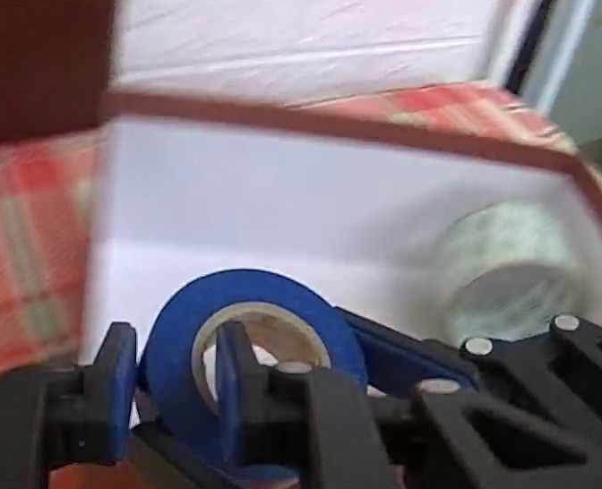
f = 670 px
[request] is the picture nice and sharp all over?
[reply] no, it's fairly soft and a lot of it looks blurry.
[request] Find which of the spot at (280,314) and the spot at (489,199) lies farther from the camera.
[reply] spot at (489,199)
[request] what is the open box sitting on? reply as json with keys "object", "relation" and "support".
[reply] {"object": "open box", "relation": "on", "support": "red plaid cloth"}
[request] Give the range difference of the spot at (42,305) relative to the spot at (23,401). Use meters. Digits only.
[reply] 0.233
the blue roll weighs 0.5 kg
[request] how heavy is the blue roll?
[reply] the blue roll weighs 0.5 kg.
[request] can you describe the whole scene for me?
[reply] a black gripper is at a blue ring-shaped roll in an open box with a pale inside and a reddish-brown rim. a pale greenish roll is in the box on the right. the box rests on a red plaid cloth, with a white wall behind it.
